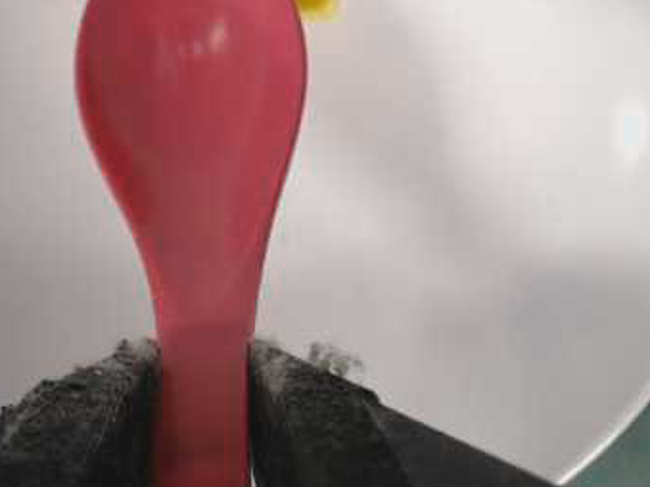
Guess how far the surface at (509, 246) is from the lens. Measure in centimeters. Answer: 22.9cm.
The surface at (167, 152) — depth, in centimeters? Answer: 17.0cm.
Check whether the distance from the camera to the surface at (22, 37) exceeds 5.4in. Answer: Yes.
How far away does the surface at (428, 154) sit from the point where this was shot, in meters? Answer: 0.239m.
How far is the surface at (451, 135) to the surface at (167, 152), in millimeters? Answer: 80mm.
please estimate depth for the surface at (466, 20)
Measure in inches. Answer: 8.9in.
